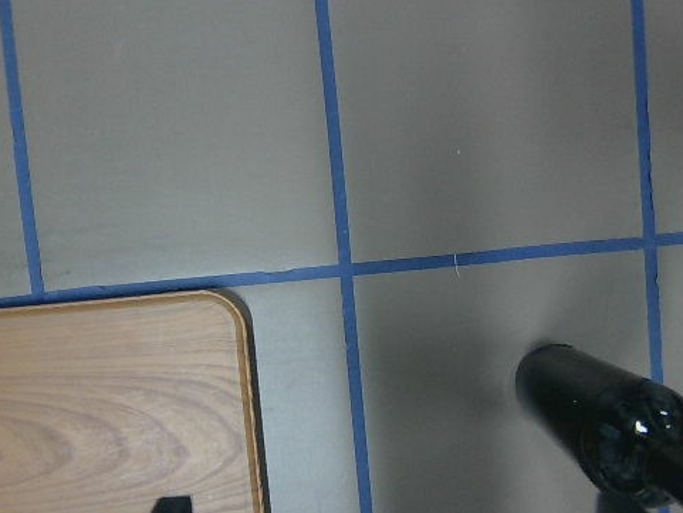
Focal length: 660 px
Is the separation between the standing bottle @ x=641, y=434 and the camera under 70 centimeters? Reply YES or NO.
YES
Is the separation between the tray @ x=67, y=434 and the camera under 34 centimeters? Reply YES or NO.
NO
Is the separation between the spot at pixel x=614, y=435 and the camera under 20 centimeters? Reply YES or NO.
NO
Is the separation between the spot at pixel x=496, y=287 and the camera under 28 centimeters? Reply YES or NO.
NO
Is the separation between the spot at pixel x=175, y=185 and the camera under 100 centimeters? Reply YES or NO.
YES
